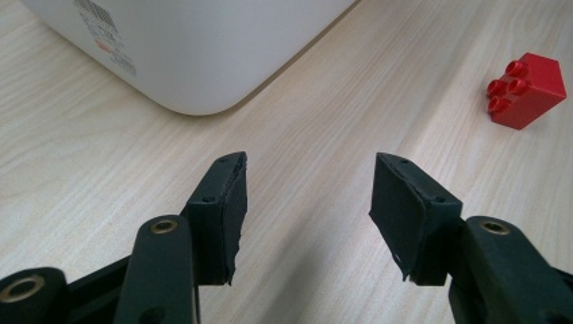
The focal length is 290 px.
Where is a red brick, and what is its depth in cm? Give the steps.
Pixel: (527, 91)
Edges: (507, 66), (541, 114)
Size in the image = √((541 - 507)² + (114 - 66)²) = 59 px
Physical size ≈ 3.5 cm
Depth = focal length · physical size / size in the image = 290 · 3.5 / 59 = 17.2 cm
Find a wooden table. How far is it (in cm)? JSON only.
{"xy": [83, 168], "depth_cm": 14.3}
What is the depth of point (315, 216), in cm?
14.3
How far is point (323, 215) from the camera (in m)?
0.143
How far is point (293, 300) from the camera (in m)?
0.123
